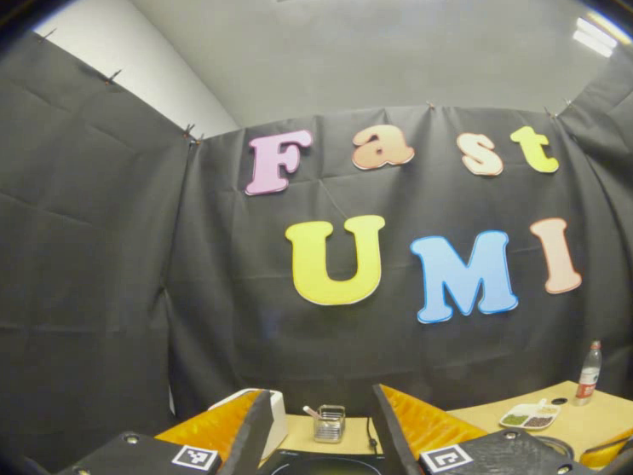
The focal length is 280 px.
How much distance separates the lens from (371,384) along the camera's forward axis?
0.776 m

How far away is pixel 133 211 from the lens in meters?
0.892

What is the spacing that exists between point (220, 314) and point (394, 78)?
2310 mm

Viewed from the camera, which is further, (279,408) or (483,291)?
(483,291)

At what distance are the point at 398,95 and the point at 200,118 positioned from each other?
1.675m

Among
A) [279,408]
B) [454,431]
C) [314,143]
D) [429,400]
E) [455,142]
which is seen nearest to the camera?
[454,431]

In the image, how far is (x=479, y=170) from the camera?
35.82 inches

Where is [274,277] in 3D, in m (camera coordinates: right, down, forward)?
(-0.148, 0.159, 0.943)

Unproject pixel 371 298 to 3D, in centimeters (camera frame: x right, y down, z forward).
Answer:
(18.3, 22.9, 86.3)

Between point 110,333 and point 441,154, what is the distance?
1.424 meters

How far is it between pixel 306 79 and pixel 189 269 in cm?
197.1

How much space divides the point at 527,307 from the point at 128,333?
139.4cm

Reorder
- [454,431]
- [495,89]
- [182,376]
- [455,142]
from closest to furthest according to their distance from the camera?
[454,431]
[182,376]
[455,142]
[495,89]

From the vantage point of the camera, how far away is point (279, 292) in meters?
0.924

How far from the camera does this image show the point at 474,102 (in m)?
1.908

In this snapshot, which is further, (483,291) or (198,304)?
(198,304)

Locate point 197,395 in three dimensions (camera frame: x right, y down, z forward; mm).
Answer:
(-478, 685, 823)

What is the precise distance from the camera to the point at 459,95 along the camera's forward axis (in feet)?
6.196

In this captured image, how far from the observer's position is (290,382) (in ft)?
2.709

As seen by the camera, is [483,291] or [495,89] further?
[495,89]

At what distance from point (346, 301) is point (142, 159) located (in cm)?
107.2

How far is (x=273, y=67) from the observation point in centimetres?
182.9

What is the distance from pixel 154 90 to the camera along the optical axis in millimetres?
1329
